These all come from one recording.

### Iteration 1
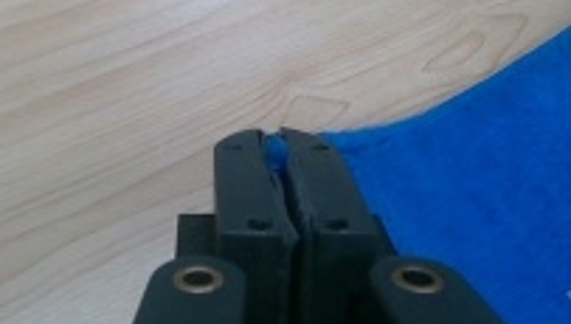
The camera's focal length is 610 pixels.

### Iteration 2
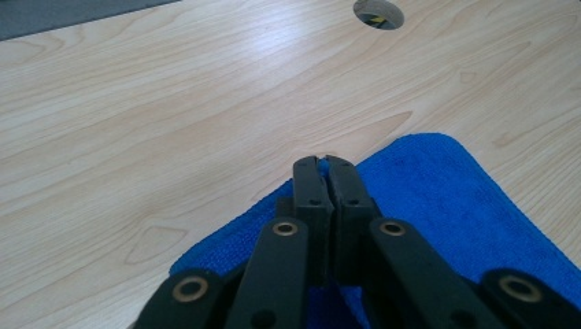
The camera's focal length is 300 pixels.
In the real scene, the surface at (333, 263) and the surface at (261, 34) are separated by 8 inches, point to point.
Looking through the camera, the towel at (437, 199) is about 7 inches away.
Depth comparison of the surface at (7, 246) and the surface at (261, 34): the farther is the surface at (261, 34).
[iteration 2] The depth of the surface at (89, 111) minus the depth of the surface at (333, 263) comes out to 4 inches.
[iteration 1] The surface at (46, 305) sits 7 inches from the camera.
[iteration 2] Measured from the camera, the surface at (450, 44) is 10 inches away.
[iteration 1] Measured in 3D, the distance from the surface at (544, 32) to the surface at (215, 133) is 6 inches.
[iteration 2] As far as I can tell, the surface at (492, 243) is 6 inches from the camera.
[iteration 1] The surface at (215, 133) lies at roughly 8 inches from the camera.
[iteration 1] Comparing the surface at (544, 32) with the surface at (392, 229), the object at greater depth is the surface at (544, 32).
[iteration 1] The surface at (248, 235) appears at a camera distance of 3 inches.
